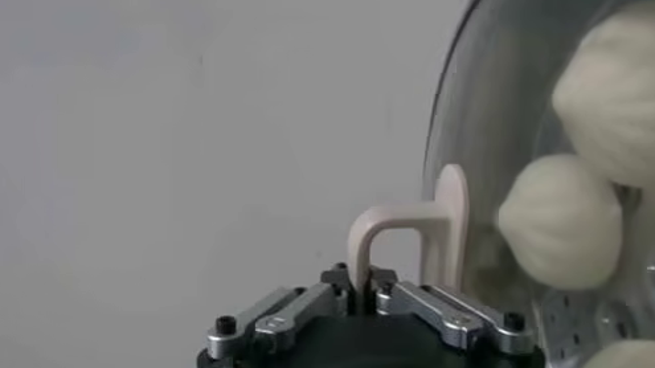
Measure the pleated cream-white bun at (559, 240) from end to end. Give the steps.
Physical span ≈ 7.4 cm
Endpoints: (559, 155), (559, 287)
Span in pixels = 287 - 155 = 132 px
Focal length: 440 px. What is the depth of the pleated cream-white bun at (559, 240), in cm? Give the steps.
Distance from the camera = focal length * physical span / span in pixels = 440 * 7.4 / 132 = 24.7 cm
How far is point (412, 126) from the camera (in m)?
0.512
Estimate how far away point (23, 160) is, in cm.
50.7
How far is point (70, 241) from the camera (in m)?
0.516
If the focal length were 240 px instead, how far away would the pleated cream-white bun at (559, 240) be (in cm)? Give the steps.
Distance from the camera = focal length * physical span / span in pixels = 240 * 7.4 / 132 = 13.5 cm
